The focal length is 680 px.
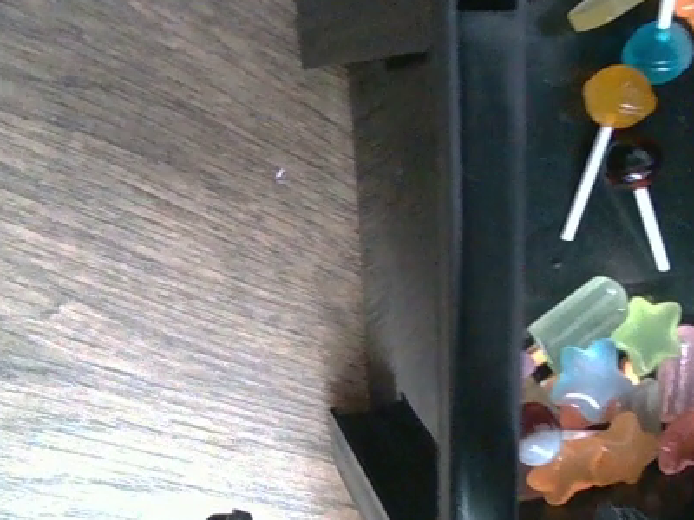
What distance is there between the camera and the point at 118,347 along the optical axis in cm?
14.9

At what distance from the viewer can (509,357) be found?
0.081 m

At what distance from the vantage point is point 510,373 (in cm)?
8.2

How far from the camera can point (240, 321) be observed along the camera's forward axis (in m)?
0.154

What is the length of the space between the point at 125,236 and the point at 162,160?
0.68 inches

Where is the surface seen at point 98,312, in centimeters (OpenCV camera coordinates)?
(-5.1, 1.1, 14.6)

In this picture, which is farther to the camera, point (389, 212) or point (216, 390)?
point (216, 390)

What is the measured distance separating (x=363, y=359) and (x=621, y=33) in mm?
97

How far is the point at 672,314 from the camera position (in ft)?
0.573

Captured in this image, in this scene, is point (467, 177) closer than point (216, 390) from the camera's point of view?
Yes

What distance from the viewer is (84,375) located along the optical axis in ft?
0.486

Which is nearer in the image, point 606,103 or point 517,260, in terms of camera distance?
point 517,260

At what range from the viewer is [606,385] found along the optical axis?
17.2cm

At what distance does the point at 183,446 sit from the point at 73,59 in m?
0.084

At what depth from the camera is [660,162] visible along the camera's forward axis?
0.156 metres

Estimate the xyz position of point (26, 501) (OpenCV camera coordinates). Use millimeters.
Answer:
(-69, 52, 151)

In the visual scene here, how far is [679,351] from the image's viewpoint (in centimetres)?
17.7

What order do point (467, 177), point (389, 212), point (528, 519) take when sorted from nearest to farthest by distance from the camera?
point (467, 177)
point (389, 212)
point (528, 519)

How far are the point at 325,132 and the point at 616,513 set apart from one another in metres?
0.097

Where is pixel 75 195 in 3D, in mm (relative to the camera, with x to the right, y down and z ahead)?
(-53, -13, 140)

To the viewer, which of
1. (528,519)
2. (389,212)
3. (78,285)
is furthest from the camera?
(528,519)

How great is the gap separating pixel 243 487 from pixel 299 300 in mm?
48
